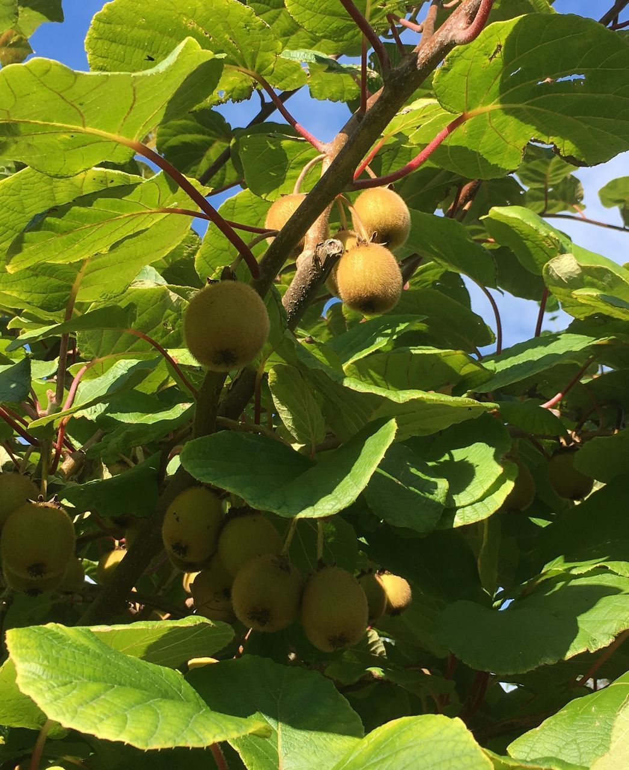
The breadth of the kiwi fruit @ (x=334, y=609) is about 4 centimeters.
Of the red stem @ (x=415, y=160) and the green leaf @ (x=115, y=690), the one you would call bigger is the green leaf.
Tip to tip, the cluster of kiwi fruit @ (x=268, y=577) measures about 16 centimeters.
